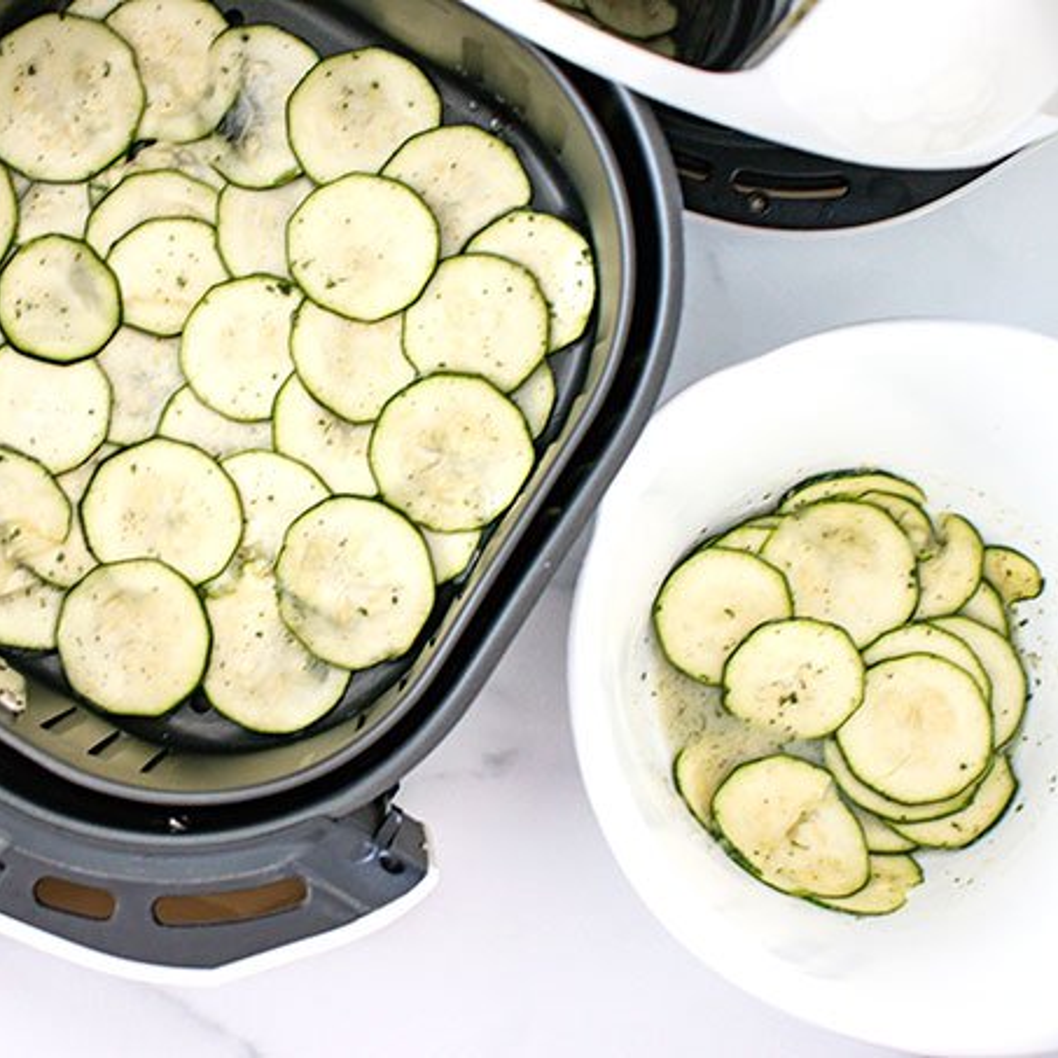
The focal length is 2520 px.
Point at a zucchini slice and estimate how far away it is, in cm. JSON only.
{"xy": [61, 99], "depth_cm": 71.8}
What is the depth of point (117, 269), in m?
0.72
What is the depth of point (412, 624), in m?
0.70
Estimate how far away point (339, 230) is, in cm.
70.7
